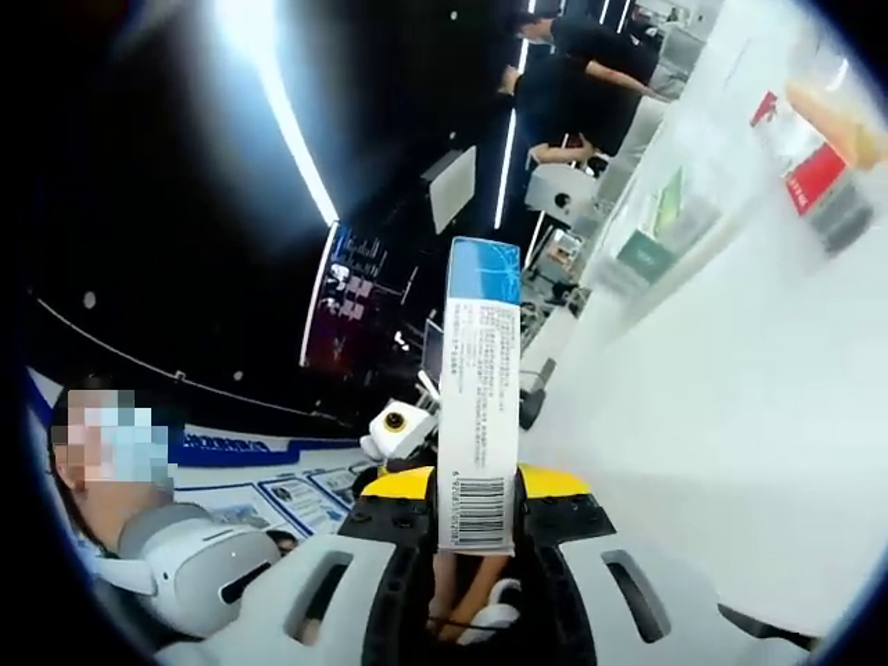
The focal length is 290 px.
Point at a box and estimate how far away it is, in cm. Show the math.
Position in the image: (480, 401)
Edge pixels: (441, 395), (518, 397)
Apparent size = √((518 − 441)² + (397 − 395)²) = 77 px
Real size ≈ 2.9 cm
Distance = focal length × real size / apparent size = 290 × 2.9 / 77 = 10.9 cm
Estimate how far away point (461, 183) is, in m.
3.351
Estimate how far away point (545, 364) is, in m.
2.067
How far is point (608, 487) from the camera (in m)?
0.175
